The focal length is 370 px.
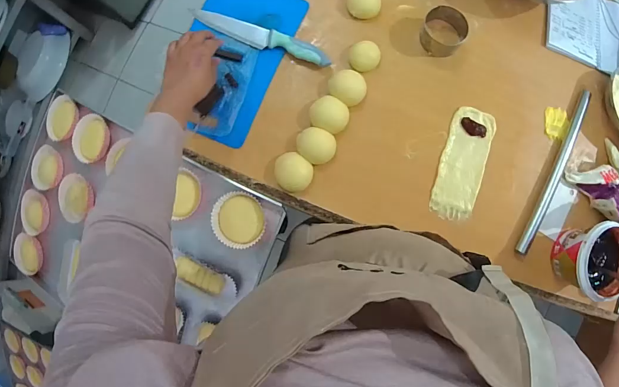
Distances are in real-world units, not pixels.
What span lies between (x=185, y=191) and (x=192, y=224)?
70mm

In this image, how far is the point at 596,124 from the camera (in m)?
0.545

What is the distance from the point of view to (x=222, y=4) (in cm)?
61.7

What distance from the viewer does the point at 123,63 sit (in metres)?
1.384

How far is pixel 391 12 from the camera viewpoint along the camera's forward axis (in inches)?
23.39

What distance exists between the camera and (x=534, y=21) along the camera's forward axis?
1.879 ft

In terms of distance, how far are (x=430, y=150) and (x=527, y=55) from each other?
284mm

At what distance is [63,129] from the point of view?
628 millimetres

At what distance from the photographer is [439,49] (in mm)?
579

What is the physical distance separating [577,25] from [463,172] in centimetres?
43.4

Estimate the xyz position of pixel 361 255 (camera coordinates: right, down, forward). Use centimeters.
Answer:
(5.4, 6.5, 38.1)

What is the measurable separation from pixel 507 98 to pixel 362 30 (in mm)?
293

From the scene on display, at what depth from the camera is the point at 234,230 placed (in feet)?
1.981

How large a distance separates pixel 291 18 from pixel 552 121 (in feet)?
1.709

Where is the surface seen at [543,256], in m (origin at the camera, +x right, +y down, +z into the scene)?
(0.416, 0.123, 0.553)

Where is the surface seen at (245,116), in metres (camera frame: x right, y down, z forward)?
(-0.110, -0.125, 0.597)

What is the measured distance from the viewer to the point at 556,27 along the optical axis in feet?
1.823
